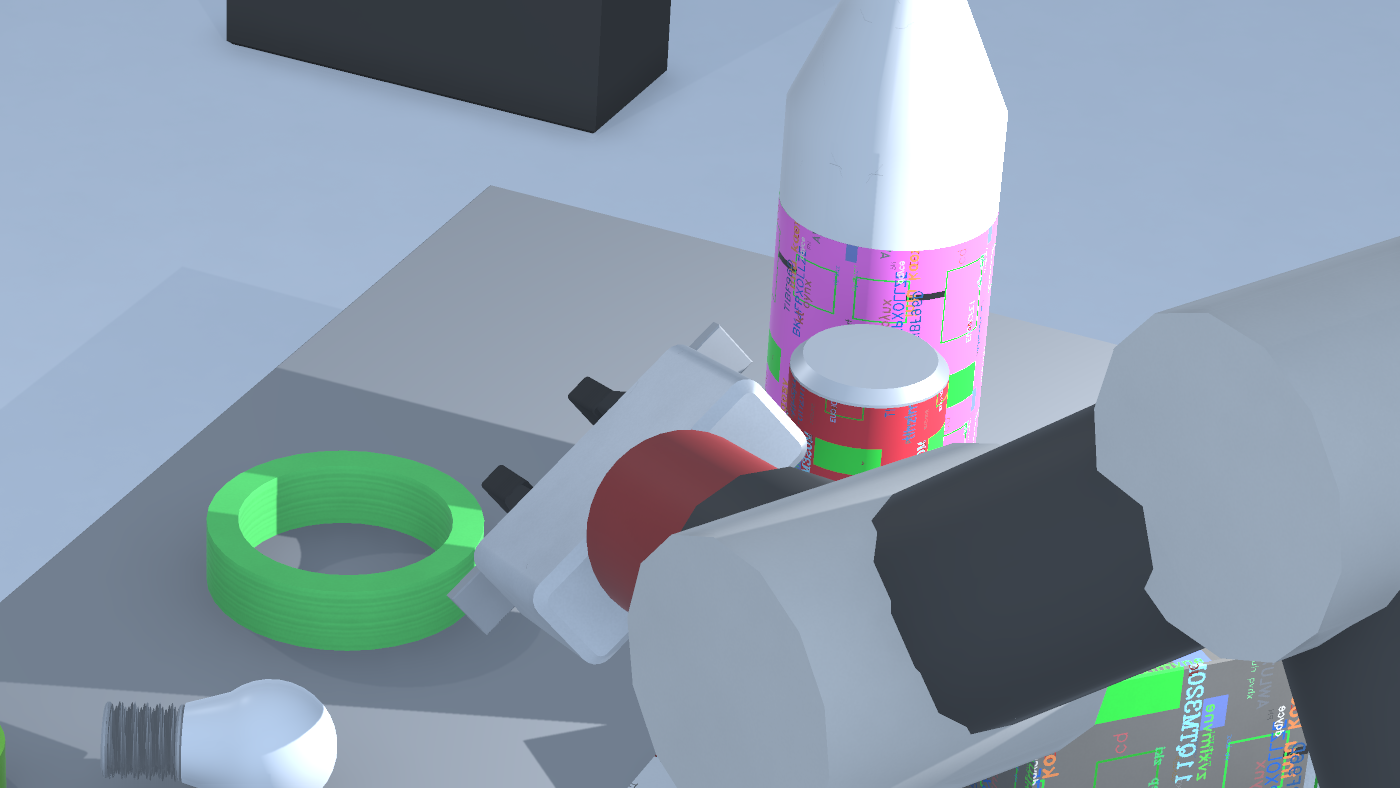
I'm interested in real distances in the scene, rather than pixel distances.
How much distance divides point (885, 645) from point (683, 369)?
0.239 m

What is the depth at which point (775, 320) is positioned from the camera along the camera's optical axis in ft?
5.072

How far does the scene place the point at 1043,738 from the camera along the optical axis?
1263 mm

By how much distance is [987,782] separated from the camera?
1460 millimetres

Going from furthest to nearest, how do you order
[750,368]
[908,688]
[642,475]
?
[750,368]
[642,475]
[908,688]

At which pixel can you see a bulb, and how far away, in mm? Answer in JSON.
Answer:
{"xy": [225, 739], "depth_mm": 1432}

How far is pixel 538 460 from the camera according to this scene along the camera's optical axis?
5.468 feet

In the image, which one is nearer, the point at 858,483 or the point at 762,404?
the point at 858,483

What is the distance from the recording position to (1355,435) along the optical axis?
1.108 m

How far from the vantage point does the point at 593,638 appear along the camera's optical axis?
4.587 feet

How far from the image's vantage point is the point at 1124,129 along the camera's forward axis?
3784mm

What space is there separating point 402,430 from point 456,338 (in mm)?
77

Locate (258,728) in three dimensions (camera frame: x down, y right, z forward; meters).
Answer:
(0.108, -0.142, 1.429)

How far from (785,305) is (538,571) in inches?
7.13

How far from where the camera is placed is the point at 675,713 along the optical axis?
1264 mm

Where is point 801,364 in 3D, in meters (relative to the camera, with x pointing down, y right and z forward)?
(-0.010, 0.033, 1.464)

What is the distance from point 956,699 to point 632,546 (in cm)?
16.4
